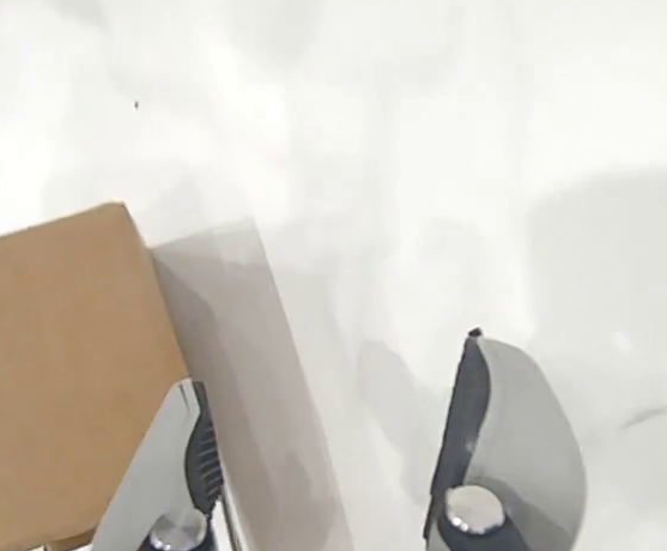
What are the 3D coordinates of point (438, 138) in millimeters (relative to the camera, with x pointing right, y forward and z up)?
(28, 166, 38)

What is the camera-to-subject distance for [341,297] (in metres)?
0.190

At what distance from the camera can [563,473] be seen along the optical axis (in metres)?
0.079

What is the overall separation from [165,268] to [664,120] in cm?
17.6

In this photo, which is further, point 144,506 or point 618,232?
point 618,232

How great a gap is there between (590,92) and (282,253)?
0.105m

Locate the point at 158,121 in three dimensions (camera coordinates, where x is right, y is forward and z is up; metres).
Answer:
(-0.065, 0.219, 0.056)

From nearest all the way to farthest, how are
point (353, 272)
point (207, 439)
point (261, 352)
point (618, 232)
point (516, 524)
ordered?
point (516, 524)
point (207, 439)
point (618, 232)
point (353, 272)
point (261, 352)

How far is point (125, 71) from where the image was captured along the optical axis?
22.4 cm

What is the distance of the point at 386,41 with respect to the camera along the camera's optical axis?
170 millimetres

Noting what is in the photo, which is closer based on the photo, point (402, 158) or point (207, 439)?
point (207, 439)

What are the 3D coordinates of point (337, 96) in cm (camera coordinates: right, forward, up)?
(0.0, 18.0, 5.3)

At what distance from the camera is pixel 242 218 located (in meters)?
0.206

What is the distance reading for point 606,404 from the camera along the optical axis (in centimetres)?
14.9

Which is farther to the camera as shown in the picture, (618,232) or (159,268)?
(159,268)

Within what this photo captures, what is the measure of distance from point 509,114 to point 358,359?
0.087 metres

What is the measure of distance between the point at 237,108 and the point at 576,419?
0.477 feet

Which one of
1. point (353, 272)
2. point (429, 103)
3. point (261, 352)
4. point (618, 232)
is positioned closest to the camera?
point (618, 232)

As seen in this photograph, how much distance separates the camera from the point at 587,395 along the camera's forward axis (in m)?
0.152

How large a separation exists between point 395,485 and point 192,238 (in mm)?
118

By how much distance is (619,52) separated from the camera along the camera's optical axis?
0.139 m

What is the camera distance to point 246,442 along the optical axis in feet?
0.737

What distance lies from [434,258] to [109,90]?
14.4cm
